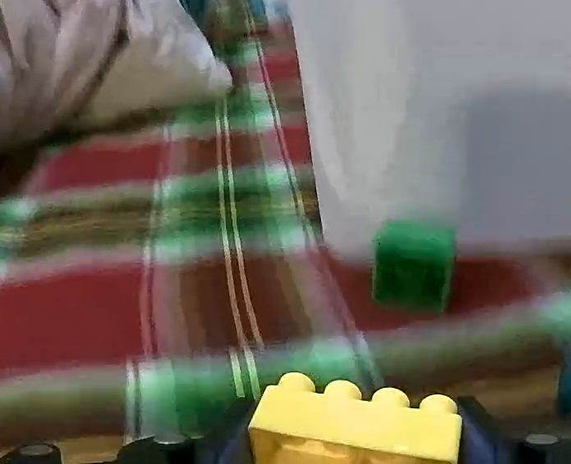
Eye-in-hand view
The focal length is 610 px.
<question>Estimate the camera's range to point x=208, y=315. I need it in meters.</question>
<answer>0.253 meters.</answer>
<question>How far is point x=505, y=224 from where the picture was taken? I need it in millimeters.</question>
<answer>268 millimeters.</answer>
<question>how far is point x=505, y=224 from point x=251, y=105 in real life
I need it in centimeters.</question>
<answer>26.4 centimeters.</answer>
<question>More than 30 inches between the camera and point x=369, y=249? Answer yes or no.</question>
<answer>No.</answer>
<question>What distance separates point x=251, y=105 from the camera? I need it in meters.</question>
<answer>0.477 meters.</answer>
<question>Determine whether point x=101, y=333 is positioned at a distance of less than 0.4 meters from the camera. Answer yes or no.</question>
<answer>Yes.</answer>
